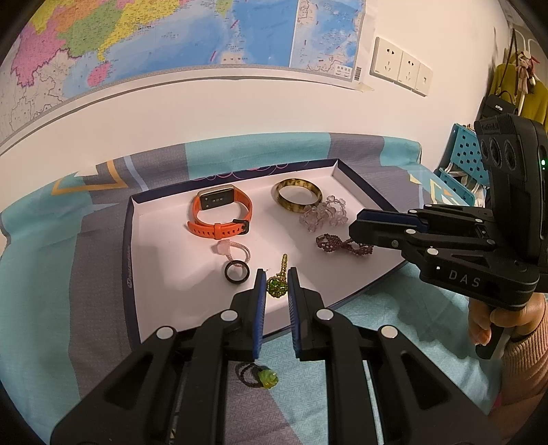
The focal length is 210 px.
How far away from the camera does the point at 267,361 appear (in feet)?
0.44

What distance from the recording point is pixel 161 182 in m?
0.28

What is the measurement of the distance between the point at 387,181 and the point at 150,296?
39.8 cm

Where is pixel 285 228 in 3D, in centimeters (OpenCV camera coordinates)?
(1.1, 0.8, 23.2)

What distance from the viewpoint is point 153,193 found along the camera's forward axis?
0.701ft

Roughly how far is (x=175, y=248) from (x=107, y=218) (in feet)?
0.39

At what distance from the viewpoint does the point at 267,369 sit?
12.5cm

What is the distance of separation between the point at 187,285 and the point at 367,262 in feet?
0.60

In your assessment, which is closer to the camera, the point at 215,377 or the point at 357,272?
the point at 215,377

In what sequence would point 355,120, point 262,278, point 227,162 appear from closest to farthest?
1. point 262,278
2. point 227,162
3. point 355,120

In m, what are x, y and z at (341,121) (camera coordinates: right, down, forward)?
(0.130, -0.196, 0.366)

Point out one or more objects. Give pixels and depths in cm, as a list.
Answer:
- orange watch (219, 216): 23.3 cm
- white tray (144, 246): 18.8 cm
- green beaded charm (276, 286): 12.8 cm

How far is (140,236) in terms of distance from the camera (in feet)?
0.64

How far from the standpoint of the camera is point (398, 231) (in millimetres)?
130

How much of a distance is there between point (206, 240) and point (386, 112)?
0.46 metres

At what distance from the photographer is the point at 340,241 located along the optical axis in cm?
22.4

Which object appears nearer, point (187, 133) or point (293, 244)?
point (293, 244)

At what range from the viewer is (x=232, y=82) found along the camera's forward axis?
0.25 metres
